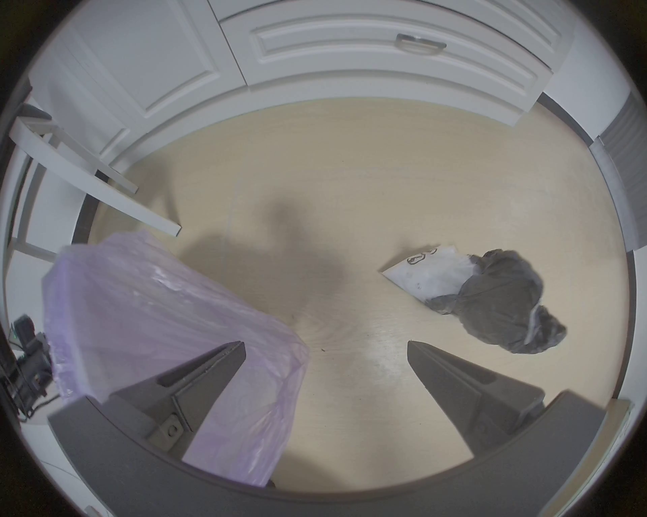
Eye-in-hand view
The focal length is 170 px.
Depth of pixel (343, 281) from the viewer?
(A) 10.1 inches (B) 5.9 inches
A
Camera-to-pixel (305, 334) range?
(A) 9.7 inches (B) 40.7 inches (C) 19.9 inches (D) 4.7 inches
A
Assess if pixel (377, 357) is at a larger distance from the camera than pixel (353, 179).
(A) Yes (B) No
B
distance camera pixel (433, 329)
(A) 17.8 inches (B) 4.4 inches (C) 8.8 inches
C
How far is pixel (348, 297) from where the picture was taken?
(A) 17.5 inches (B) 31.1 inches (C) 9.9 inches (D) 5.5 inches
C
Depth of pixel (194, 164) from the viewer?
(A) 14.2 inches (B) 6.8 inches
A
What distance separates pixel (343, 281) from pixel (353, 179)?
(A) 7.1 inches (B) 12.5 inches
A
